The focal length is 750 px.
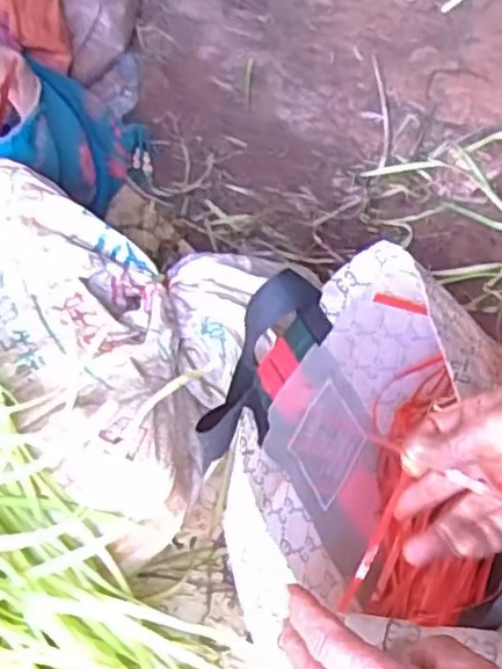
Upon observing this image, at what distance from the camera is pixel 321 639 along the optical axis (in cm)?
29.3

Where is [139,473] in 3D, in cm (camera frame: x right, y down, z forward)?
(-7.0, 9.1, 48.9)

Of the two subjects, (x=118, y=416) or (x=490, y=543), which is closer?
(x=490, y=543)

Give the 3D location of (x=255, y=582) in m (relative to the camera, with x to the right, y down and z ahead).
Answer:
(0.003, 0.133, 0.388)

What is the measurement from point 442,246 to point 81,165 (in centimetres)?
36.7

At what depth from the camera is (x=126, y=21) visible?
973mm

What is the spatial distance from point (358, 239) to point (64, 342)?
0.370m

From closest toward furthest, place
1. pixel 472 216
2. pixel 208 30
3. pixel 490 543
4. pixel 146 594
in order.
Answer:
pixel 490 543 < pixel 146 594 < pixel 472 216 < pixel 208 30

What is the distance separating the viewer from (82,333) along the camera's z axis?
55.1 cm

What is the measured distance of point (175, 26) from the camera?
102.0 centimetres

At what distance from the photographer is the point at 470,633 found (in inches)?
13.47

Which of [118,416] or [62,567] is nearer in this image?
[62,567]

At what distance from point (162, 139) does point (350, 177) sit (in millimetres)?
233

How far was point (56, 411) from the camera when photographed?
51.5cm

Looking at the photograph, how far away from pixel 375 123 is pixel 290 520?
0.550m

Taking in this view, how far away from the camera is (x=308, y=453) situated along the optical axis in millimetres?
481

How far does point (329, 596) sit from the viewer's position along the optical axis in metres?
0.483

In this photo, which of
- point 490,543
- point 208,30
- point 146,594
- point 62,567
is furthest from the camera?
point 208,30

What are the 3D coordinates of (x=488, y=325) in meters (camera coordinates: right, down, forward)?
(0.233, -0.009, 0.716)

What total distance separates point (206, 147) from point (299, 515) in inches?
22.19

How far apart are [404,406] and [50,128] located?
0.418 m

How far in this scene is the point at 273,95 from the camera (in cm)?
94.0
